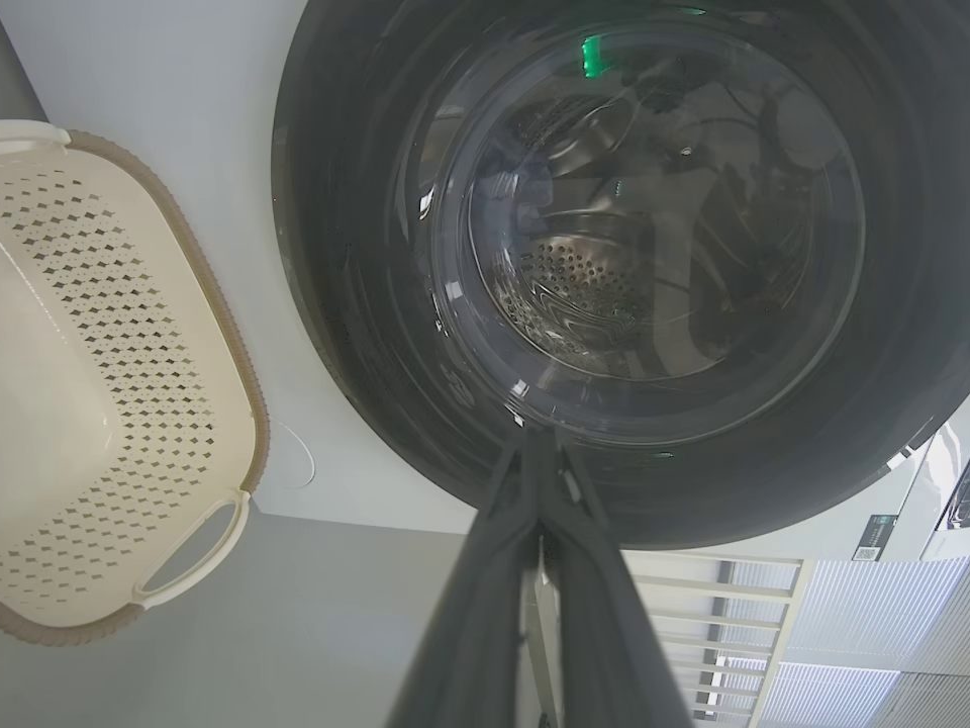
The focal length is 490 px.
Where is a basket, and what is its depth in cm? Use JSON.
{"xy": [89, 413], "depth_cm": 39.2}
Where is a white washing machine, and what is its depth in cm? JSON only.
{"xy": [156, 74], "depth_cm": 30.3}
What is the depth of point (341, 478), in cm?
49.0
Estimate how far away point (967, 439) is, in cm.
35.5
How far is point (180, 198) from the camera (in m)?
0.348
